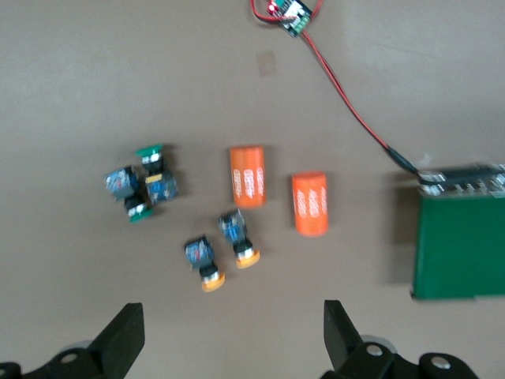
The estimated depth of the orange cylinder at [246, 158] from the camera is 40.6 cm.
Measured end to end, the orange cylinder at [246, 158] is approximately 8.4 cm.
The orange cylinder at [246, 158] measures 4.3 cm across.
